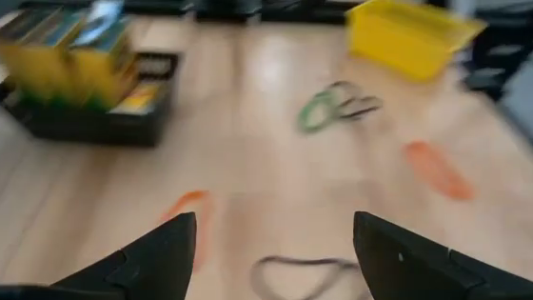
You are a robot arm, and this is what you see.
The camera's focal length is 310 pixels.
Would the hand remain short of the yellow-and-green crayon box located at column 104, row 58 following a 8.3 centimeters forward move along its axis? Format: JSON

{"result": true}

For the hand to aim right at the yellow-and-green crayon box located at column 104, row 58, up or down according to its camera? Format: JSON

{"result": "up"}

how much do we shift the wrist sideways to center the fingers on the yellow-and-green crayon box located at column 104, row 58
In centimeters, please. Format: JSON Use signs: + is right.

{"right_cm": -12.6}

